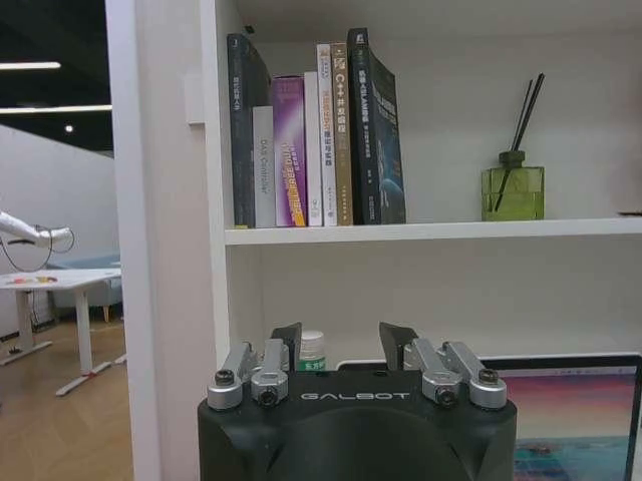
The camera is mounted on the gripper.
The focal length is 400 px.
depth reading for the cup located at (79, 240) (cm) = No cup in view.
pixel (545, 187) camera range (cm) = 70
pixel (564, 429) range from camera (cm) = 39
